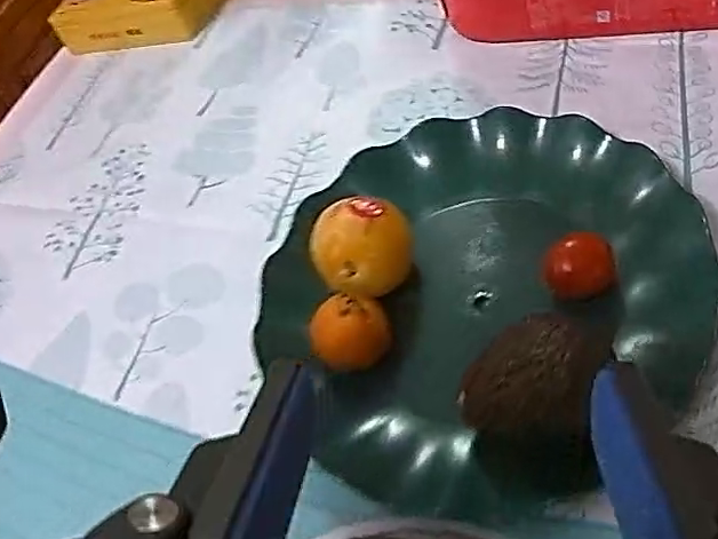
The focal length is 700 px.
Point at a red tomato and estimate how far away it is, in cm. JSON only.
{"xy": [579, 268], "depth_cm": 34.2}
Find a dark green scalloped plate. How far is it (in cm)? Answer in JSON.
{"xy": [491, 190], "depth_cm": 41.1}
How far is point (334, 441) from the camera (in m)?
0.316
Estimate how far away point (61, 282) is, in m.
0.446
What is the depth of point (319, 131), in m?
0.490
